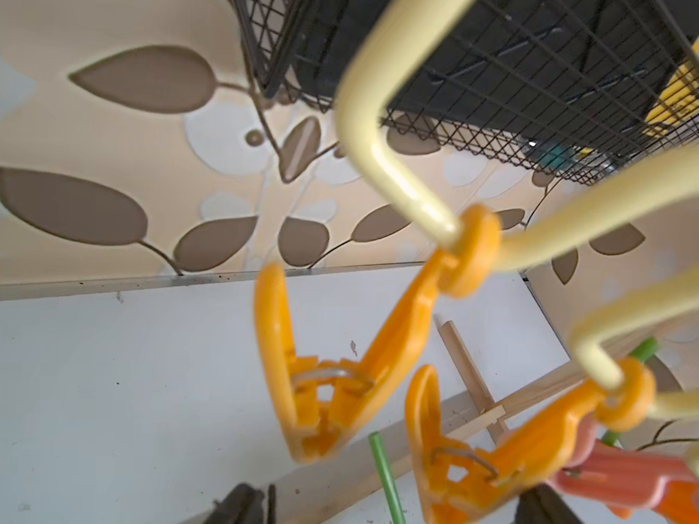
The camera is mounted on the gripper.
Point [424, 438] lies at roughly 3.7 in from the camera.
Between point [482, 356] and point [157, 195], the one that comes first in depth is point [157, 195].
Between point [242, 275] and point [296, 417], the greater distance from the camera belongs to point [242, 275].
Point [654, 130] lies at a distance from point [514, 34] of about 6.3 in.
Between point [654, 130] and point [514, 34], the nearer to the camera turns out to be point [514, 34].
